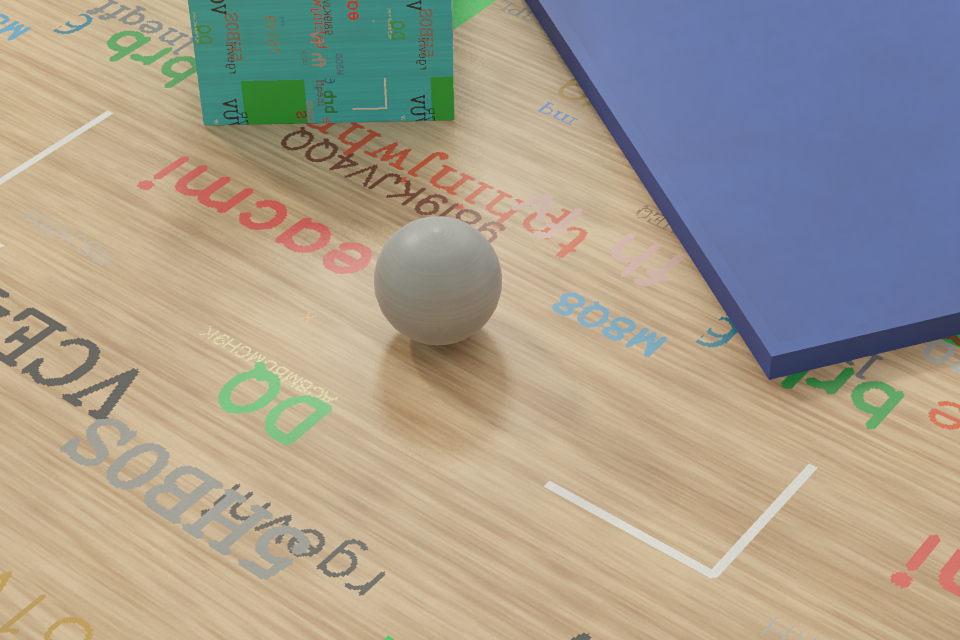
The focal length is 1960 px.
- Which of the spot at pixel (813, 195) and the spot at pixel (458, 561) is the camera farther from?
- The spot at pixel (813, 195)
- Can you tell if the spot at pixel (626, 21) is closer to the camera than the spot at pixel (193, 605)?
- No
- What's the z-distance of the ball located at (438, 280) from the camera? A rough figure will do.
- Approx. 25 in
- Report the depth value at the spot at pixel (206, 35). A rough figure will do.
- Approx. 29 in
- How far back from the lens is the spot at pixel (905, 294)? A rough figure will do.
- Approx. 26 in
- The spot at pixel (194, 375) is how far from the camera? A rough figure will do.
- Approx. 26 in
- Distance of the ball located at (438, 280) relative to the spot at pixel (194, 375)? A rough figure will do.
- Approx. 4 in
